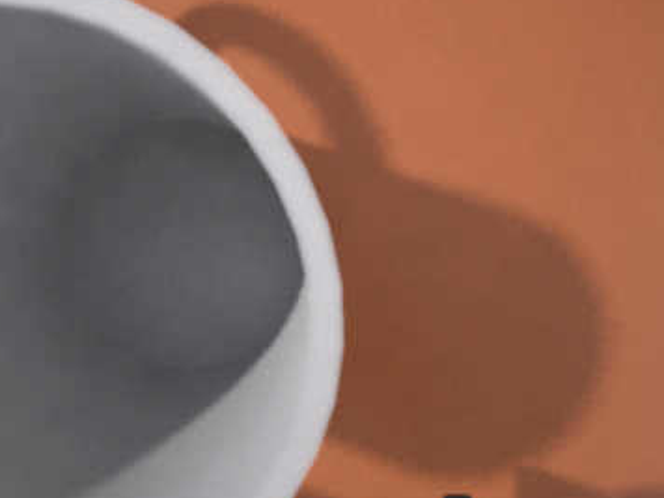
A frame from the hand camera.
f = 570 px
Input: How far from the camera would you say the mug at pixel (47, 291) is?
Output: 12.4 cm or so.
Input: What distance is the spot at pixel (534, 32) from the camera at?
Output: Its depth is about 13.9 cm.
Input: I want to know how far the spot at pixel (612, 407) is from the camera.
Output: It's 14.9 cm away.
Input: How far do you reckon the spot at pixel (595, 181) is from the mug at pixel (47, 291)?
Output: About 13.1 cm apart.
